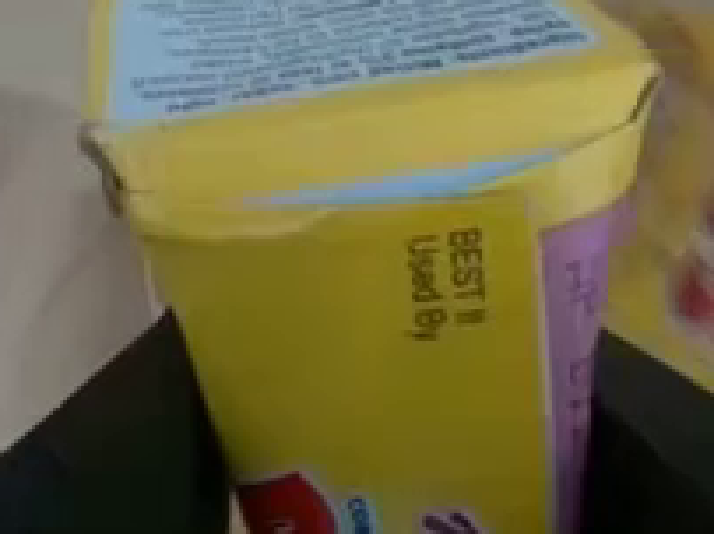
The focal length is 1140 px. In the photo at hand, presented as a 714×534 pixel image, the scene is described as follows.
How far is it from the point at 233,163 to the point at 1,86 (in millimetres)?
234

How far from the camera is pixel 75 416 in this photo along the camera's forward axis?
0.078 meters

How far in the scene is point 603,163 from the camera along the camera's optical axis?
69mm

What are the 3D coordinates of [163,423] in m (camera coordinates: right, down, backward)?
(-0.013, 0.010, -0.078)

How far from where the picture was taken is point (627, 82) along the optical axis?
68mm

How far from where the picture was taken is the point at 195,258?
2.69 inches

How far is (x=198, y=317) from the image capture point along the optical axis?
0.071 metres

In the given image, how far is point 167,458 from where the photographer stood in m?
0.075

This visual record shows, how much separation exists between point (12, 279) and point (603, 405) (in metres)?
0.236

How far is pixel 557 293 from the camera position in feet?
0.236

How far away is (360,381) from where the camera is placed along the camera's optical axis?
74 mm

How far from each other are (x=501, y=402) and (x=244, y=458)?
18 millimetres

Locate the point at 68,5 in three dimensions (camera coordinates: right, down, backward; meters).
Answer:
(-0.074, -0.067, -0.282)

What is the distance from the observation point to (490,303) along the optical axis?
0.071 meters

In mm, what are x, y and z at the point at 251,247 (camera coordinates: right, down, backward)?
(-6, -1, -68)

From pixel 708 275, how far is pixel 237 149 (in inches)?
7.72
